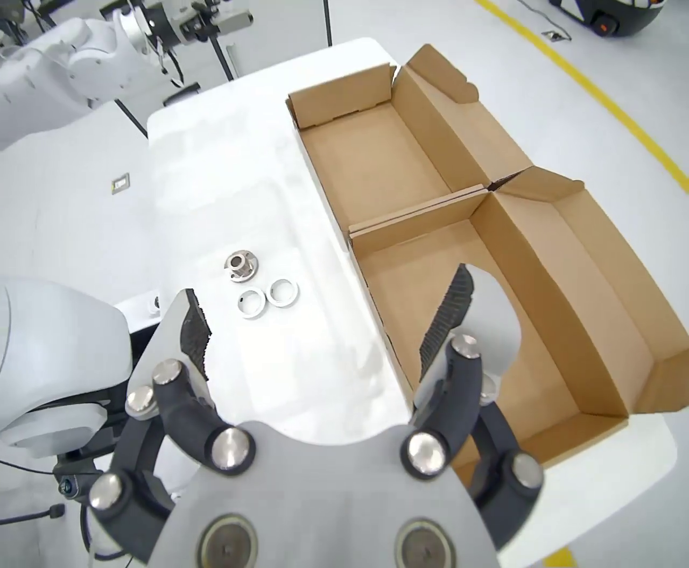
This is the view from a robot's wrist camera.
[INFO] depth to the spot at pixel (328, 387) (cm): 35
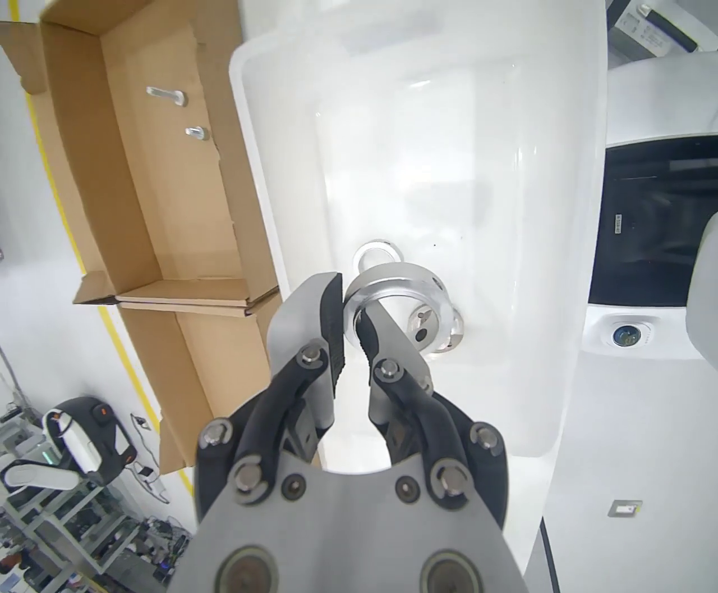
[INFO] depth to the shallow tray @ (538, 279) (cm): 23
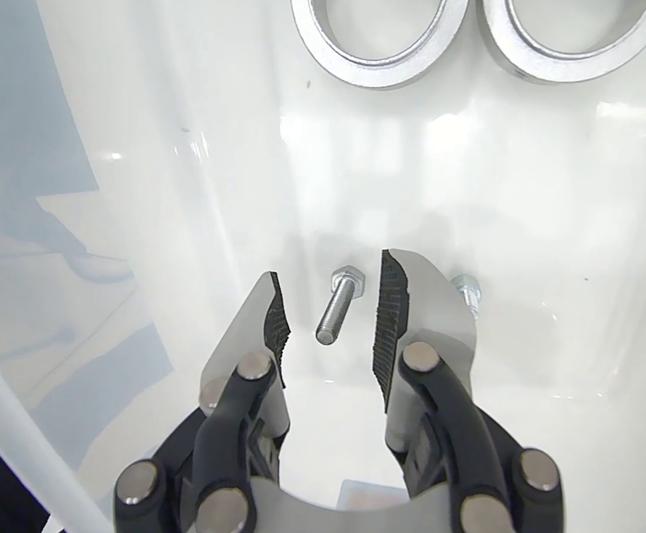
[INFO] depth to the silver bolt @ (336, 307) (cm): 13
